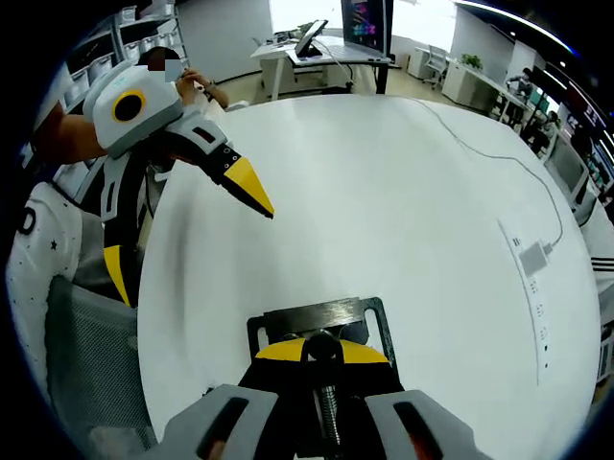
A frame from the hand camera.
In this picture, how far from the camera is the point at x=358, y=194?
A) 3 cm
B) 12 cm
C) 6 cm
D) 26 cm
D)
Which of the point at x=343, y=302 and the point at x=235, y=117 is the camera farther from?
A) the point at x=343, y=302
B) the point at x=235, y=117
B)
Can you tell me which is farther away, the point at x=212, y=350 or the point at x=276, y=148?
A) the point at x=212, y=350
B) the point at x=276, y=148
B)
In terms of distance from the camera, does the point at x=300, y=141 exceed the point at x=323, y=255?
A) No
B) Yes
B)
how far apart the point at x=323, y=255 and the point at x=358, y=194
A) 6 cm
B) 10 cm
B)
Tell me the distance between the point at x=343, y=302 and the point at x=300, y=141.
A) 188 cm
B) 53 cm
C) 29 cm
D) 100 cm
C)
